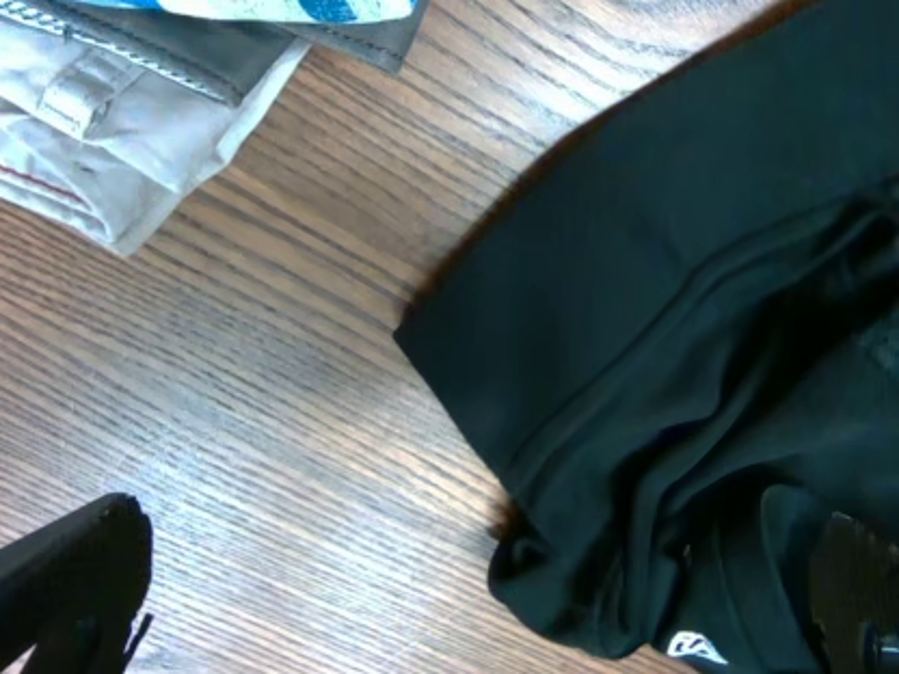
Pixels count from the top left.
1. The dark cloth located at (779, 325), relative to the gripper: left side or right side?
Right
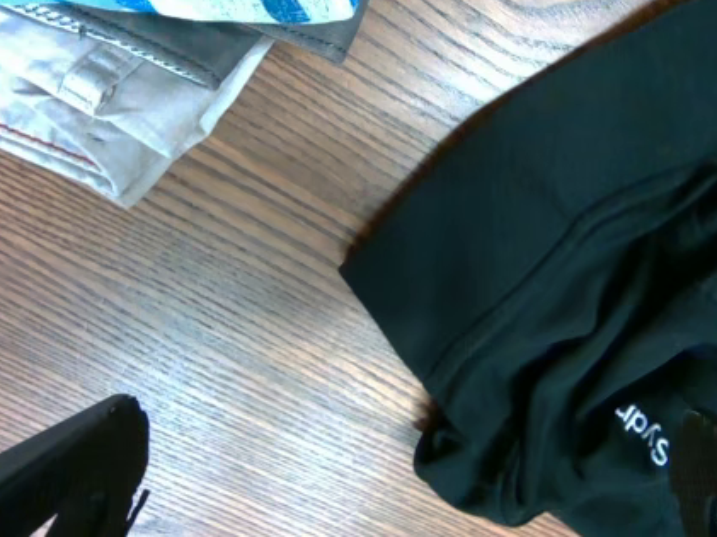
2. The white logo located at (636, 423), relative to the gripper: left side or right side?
Right
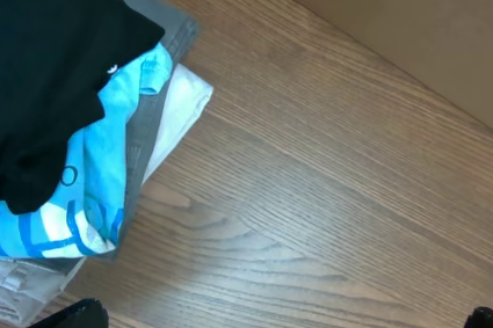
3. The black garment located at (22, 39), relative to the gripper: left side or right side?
Left
